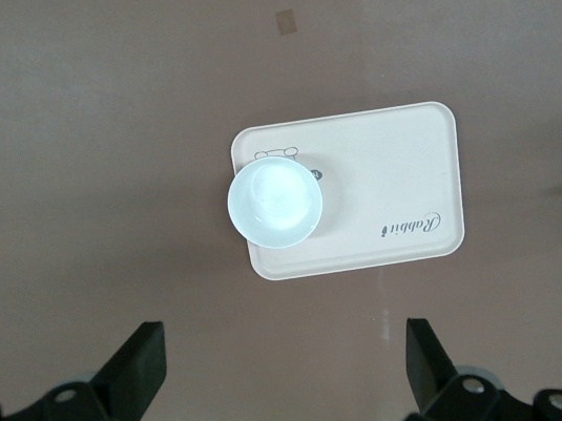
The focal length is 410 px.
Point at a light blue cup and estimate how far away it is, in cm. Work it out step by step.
Pixel: (275, 203)
Edges: (228, 202), (321, 202)
Apparent size = 321 - 228 = 93 px
Real size ~ 12.1 cm
Depth = focal length * real size / apparent size = 410 * 12.1 / 93 = 53.3 cm
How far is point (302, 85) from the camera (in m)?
0.545
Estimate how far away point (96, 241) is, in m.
0.577
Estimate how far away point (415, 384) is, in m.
0.137
